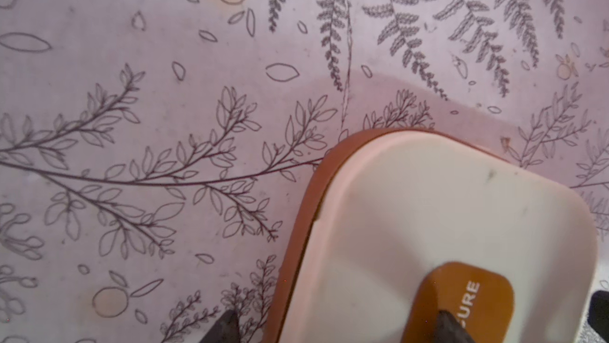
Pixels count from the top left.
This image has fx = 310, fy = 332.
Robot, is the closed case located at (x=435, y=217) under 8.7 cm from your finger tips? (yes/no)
Yes
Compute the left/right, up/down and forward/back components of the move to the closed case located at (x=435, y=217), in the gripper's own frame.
Right by 2.7 cm, up by 3.0 cm, forward by 0.9 cm
